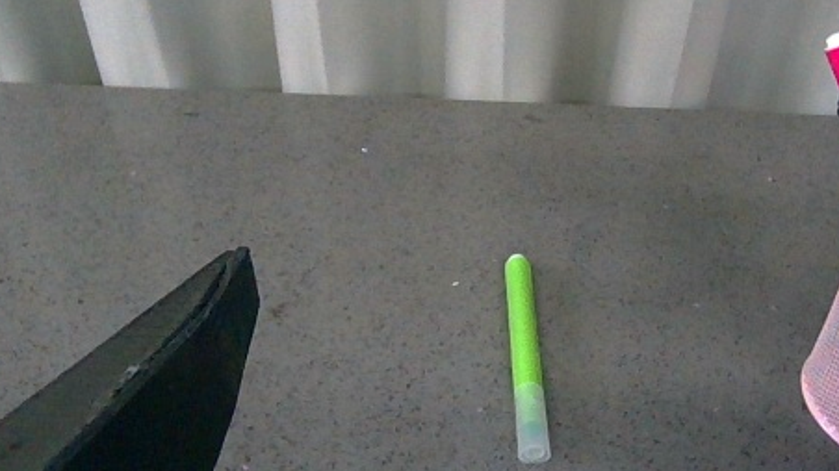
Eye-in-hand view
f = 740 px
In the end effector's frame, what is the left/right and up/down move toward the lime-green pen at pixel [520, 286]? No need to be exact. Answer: Right 2cm / down 24cm.
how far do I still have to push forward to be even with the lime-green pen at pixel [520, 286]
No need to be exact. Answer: Approx. 26cm.
